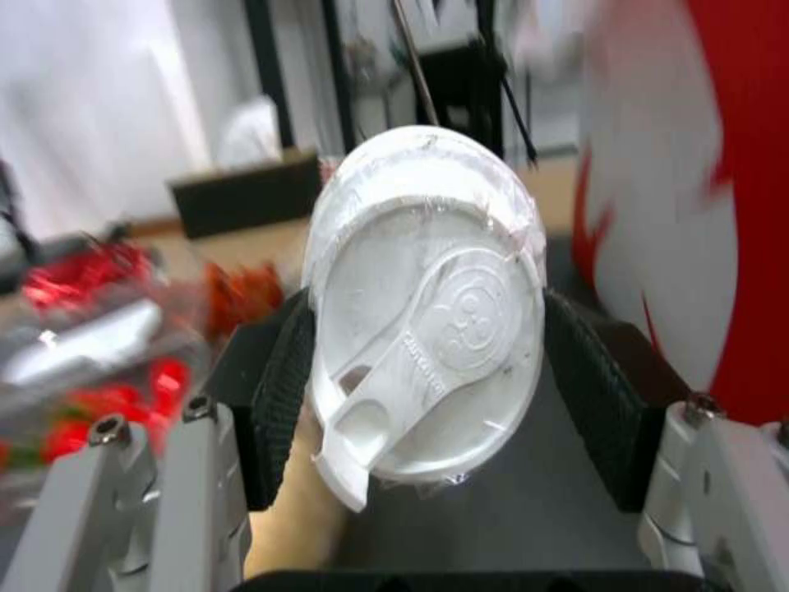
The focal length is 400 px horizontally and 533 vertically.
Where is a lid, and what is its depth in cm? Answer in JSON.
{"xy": [427, 328], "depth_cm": 11.6}
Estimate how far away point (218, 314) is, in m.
0.231
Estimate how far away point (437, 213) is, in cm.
11.1
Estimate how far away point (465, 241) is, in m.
0.112
